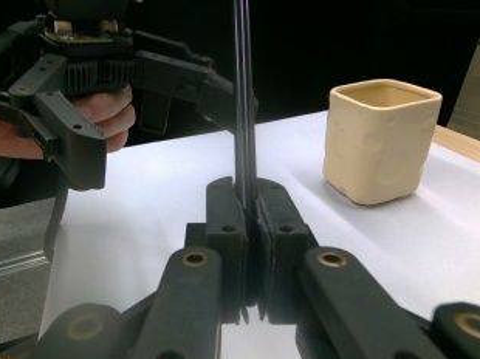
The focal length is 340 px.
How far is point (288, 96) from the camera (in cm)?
99.7
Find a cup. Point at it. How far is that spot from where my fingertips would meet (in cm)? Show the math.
Where the fingertips would meet: pixel (239, 204), depth ~ 11.2 cm
Cup: pixel (383, 110), depth ~ 29.1 cm
Ahead = object depth - fingertip depth = 29.1 - 11.2 = 17.9 cm
Right of the fingertips ~ 13.9 cm
Down from the fingertips ~ -7.1 cm
Straight-line distance = sqrt(ahead**2 + right**2 + down**2) = sqrt(17.9**2 + 13.9**2 + (-7.1)**2) = 23.7 cm
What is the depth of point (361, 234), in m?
0.315
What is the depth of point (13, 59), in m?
0.167
